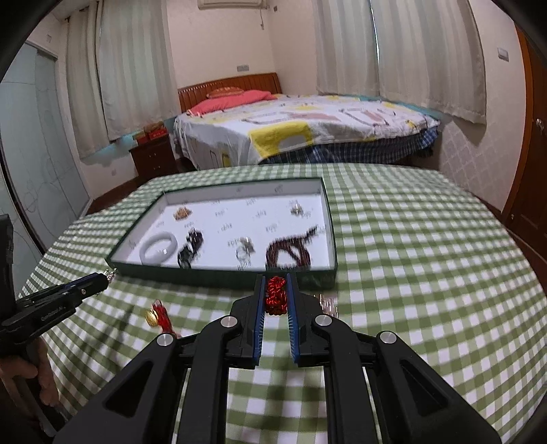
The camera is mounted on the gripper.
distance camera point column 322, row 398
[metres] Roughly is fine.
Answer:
0.13 metres
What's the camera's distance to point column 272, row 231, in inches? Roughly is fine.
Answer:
12 inches
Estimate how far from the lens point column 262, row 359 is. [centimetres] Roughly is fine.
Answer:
16 centimetres
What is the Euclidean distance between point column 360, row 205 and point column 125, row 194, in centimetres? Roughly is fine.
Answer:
251 centimetres
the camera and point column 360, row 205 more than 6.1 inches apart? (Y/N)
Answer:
Y
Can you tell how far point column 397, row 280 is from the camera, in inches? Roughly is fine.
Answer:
8 inches
